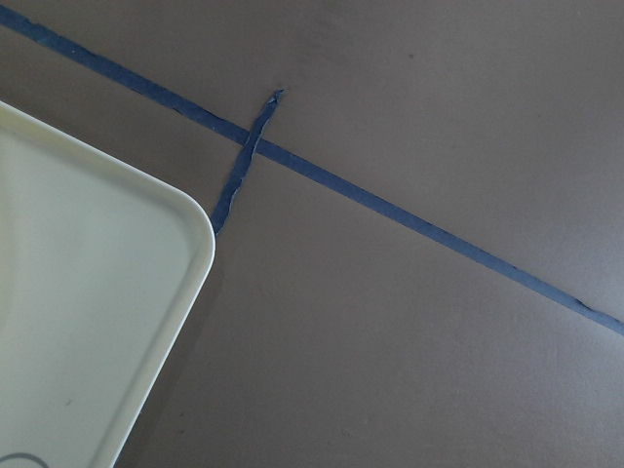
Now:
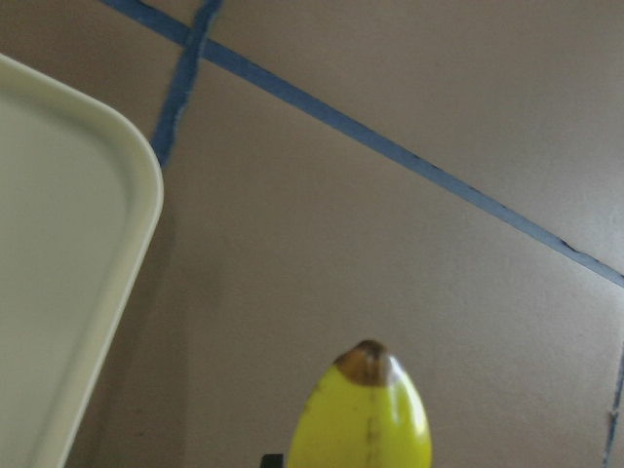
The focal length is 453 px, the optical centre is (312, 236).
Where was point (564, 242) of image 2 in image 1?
[579, 301]
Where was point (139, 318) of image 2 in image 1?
[197, 343]
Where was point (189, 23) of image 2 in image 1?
[249, 129]
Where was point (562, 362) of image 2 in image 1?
[574, 414]
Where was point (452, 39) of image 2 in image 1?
[468, 124]
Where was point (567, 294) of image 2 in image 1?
[582, 351]
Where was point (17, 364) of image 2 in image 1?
[112, 370]
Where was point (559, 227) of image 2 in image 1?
[574, 287]
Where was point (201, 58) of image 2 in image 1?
[255, 153]
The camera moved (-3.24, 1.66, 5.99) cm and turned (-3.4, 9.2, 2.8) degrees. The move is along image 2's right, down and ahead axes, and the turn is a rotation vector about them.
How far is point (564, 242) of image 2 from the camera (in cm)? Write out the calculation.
In image 1: (579, 301)
Lens distortion: small
Without the rotation = (579, 301) rotated by (3.4, -9.2, -2.8) degrees = (490, 260)
Shift in x = 490 - 564 = -74 px
Pixels from centre = 490 - 312 = 178 px
Depth = (focal length * move right - pixels from centre * move ahead) / shift = (453 * (-3.24) - 178 * 5.99) / (-74) = (-1467.72 - 1066.22) / (-74) = -2533.94 / (-74) = 34.2 cm
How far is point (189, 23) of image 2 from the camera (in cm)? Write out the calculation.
In image 1: (249, 129)
Lens distortion: small
Without the rotation = (249, 129) rotated by (3.4, -9.2, -2.8) degrees = (165, 101)
Shift in y = 101 - 23 = 78 px
Pixels from centre = 101 - 236 = -135 px
Depth = (focal length * move down - pixels from centre * move ahead) / shift = (453 * 1.66 - (-135) * 5.99) / 78 = (751.98 - (-808.65)) / 78 = 1560.63 / 78 = 20.0 cm
